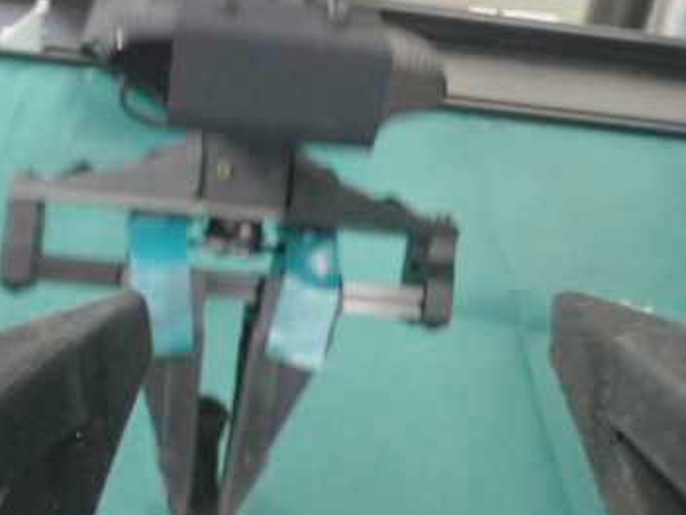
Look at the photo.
- What distance is the surface at (334, 480) from the camera at? Measure in cm. Tell me briefly.
- Estimated at 51.5 centimeters.
- I'm checking: the surface at (226, 151) further than 70 centimeters from the camera?
- no
- Roughly how far is the surface at (226, 151) from the surface at (232, 247) in the actual scene? Measure in cm. Tell me briefly.
- It comes to 3.1 centimeters.
- Range to the surface at (351, 500)? Measure in cm. Tell me briefly.
- Around 50.8 centimeters.
- How far apart are the surface at (512, 431) and the surface at (334, 480) in real space, point to point? Measure in cm. Tell me briefly.
- 8.6 centimeters
- The surface at (232, 247) or the surface at (512, 431), which one's closer? Tell me briefly.
- It's the surface at (232, 247).
- What depth would a depth sensor at the camera report for the surface at (222, 93)? Measure in cm. Tell me briefly.
- 31.5 centimeters or so.
- Compute the depth of the surface at (675, 363) in camera coordinates. Measure in cm. Tell me briefly.
- Roughly 12.7 centimeters.
